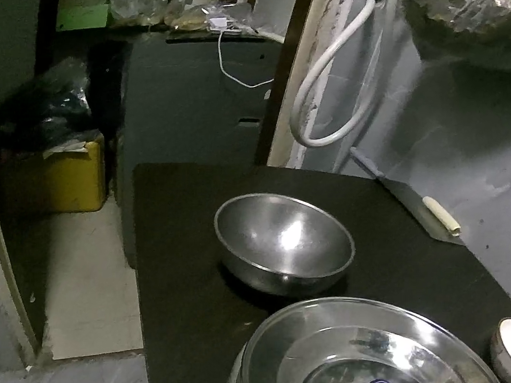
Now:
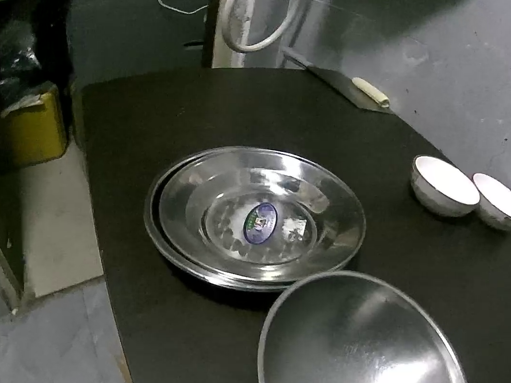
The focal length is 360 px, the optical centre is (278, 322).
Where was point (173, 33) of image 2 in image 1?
[230, 106]
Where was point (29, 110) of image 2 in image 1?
[72, 156]
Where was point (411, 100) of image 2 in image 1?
[484, 233]
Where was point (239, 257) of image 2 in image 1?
out of view
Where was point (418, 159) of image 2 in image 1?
[502, 323]
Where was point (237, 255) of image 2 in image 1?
out of view
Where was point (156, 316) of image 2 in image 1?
out of view
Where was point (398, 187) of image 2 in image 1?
[475, 352]
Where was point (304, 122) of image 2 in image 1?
[382, 259]
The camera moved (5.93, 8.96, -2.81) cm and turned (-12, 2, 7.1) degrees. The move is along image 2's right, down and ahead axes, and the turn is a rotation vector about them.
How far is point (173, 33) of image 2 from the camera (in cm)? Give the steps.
Same point in image 1: (230, 106)
Lens distortion: too large to triangulate
Estimated depth ≈ 81.1 cm
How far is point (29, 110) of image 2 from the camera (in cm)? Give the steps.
Same point in image 1: (72, 156)
Lens distortion: too large to triangulate
Estimated depth ≈ 104.6 cm
